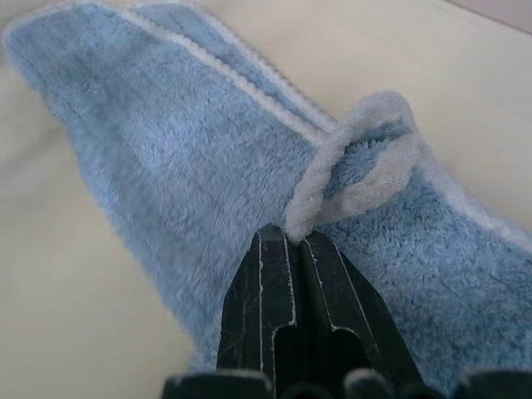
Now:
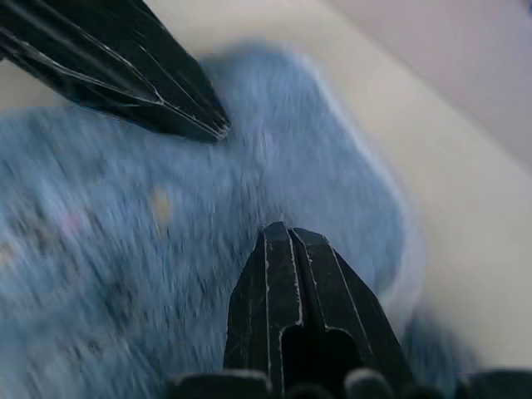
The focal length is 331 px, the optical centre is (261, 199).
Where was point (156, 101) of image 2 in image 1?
moved
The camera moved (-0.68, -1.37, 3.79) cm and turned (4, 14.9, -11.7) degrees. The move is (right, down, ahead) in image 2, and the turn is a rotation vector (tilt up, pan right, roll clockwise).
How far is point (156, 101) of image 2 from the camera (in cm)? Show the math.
In image 1: it moved, so can't triangulate
Estimated depth: about 9.5 cm
